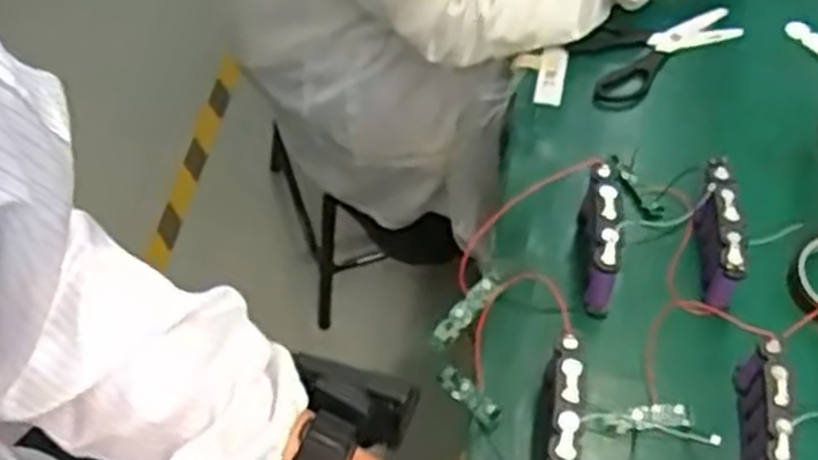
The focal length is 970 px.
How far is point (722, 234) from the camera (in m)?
0.85
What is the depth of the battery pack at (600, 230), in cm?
85.2
